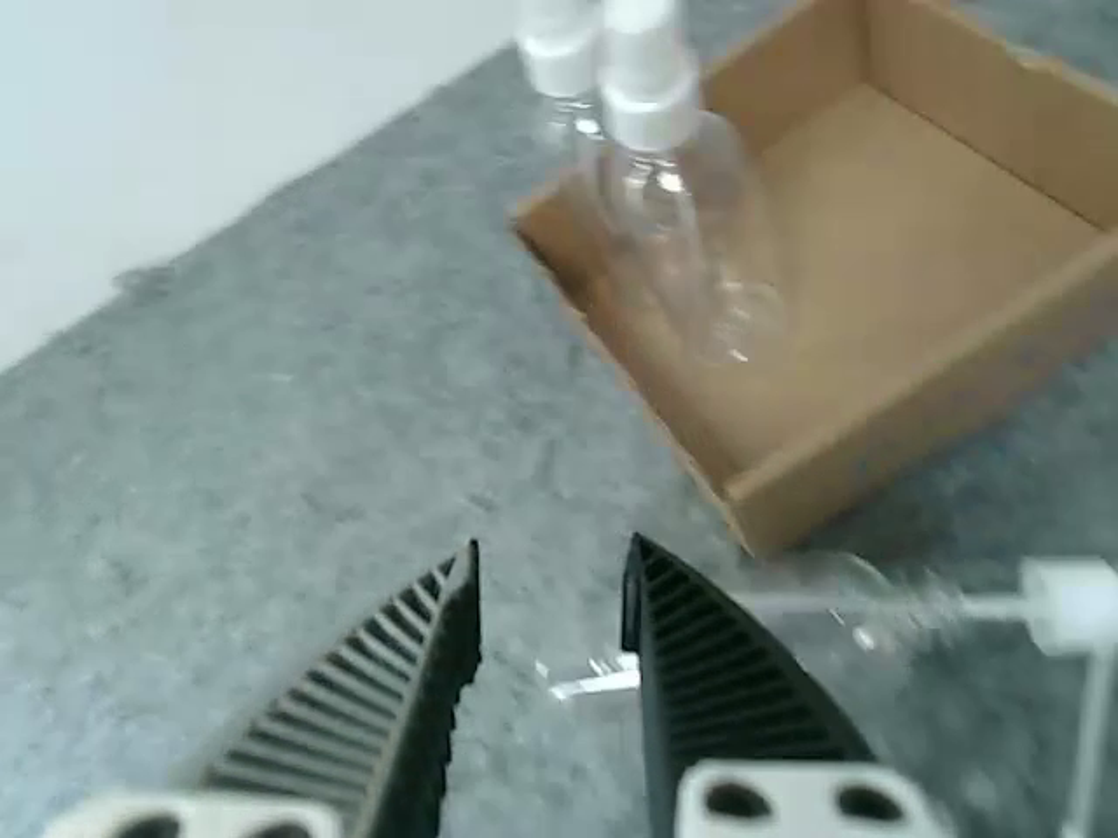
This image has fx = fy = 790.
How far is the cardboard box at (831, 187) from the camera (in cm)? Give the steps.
Actual size ~ 16.2 cm
Edge pixels: (735, 54), (997, 417)
Size in the image = sqrt((997 - 735)**2 + (417 - 54)**2) = 448 px
Depth = focal length * actual size / size in the image = 790 * 16.2 / 448 = 28.6 cm
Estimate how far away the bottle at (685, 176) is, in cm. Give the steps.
Actual size ~ 4.1 cm
Edge pixels: (615, 211), (741, 150)
Size in the image = sqrt((741 - 615)**2 + (211 - 150)**2) = 140 px
Depth = focal length * actual size / size in the image = 790 * 4.1 / 140 = 23.1 cm
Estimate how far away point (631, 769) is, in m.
0.244
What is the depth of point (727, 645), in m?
0.103
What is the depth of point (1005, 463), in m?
0.243
